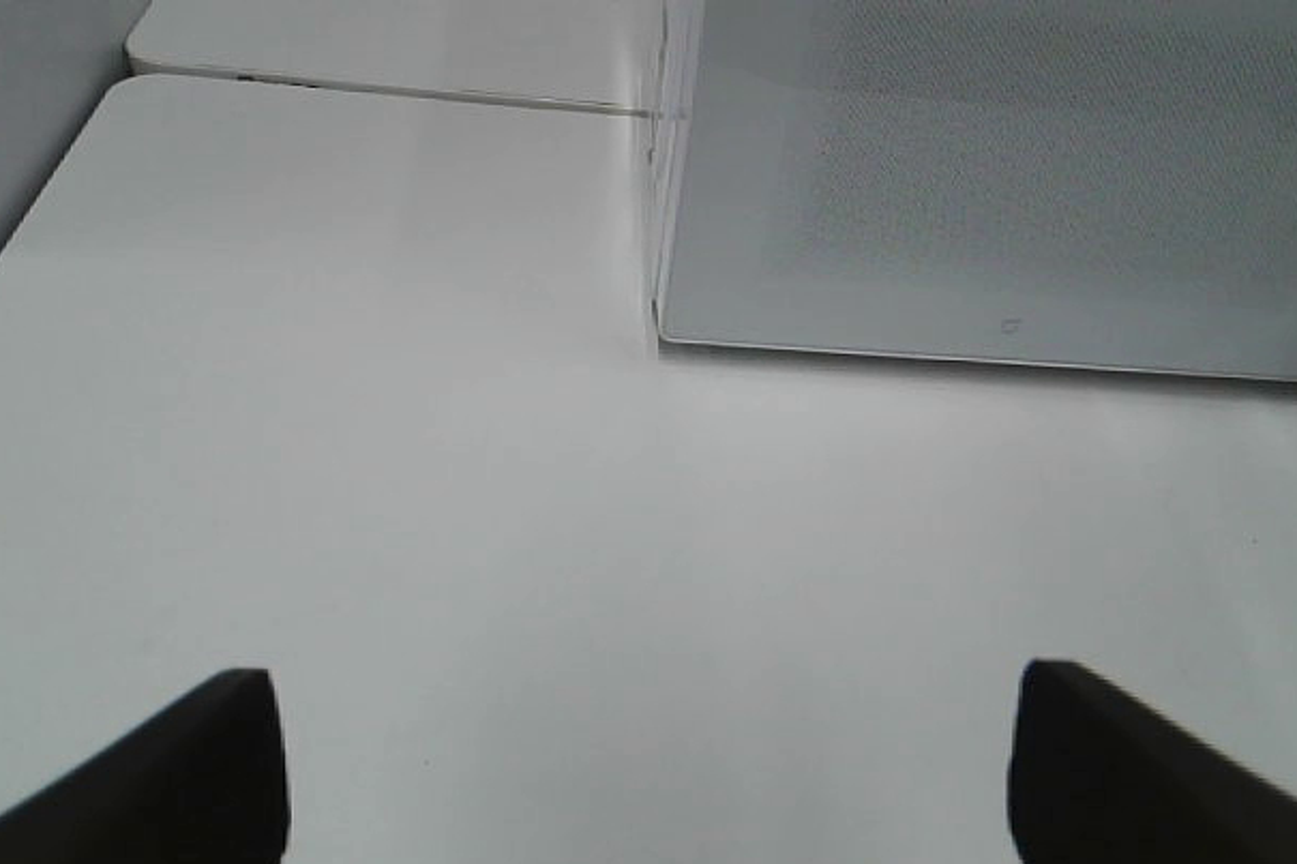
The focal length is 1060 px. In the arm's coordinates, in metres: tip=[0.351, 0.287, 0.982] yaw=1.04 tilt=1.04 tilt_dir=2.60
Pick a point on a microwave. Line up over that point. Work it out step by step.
Microwave: pixel (1002, 174)
Where the gripper would land: below the image
Gap right in the image ≈ 0.144 m
Gap up in the image ≈ 0.301 m
Image right, in the arm's axes = (cos(yaw), sin(yaw)) = (cos(1.04), sin(1.04)) = (0.506, 0.862)
Image up, in the arm's axes = (-sin(yaw), cos(yaw)) = (-0.862, 0.506)
Move = gap right × image right + gap up × image up = 0.144 × (0.506, 0.862) + 0.301 × (-0.862, 0.506) = (-0.187, 0.276) m
Goal = tip + move = (0.351, 0.287) + (-0.187, 0.276) = (0.164, 0.563) m
Length of the move = √((-0.187)² + 0.276²) = 0.333 m
Lined up before the move (within 0.02 m)? 0.333 ≥ 0.02, so no
